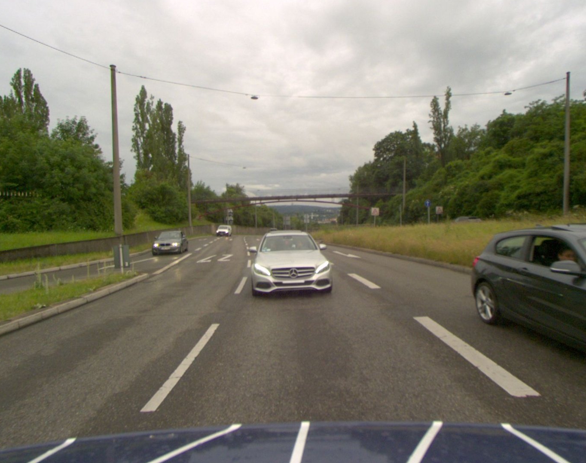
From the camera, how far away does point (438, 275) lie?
11.9 metres

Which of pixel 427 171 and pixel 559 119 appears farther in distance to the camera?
pixel 427 171

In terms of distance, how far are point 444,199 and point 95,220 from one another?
133 feet

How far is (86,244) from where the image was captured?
2186 cm

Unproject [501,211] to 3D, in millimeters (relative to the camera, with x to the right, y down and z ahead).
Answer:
(20641, -2002, 37766)

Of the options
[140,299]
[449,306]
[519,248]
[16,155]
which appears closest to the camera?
[519,248]

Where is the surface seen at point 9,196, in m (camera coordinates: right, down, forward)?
(-18.58, -2.33, 26.46)

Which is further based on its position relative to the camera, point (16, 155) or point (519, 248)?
point (16, 155)

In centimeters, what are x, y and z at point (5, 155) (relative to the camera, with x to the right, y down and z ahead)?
(-1971, -527, 2762)

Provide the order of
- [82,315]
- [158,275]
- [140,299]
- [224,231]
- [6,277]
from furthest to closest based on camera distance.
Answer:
[224,231] → [6,277] → [158,275] → [140,299] → [82,315]

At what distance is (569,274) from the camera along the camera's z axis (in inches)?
205

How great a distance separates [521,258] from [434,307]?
245cm

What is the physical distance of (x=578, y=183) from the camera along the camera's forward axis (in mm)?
27768

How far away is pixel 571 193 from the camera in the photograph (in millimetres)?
28538

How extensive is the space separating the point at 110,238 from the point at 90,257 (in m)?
3.29

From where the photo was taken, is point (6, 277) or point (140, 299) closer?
point (140, 299)

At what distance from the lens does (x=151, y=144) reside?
6861 centimetres

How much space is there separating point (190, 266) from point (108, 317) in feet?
32.4

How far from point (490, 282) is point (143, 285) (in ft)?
32.9

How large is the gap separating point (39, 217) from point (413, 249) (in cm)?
2357

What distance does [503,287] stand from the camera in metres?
5.13

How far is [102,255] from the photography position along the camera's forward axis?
70.7 feet

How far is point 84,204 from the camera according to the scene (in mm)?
28125
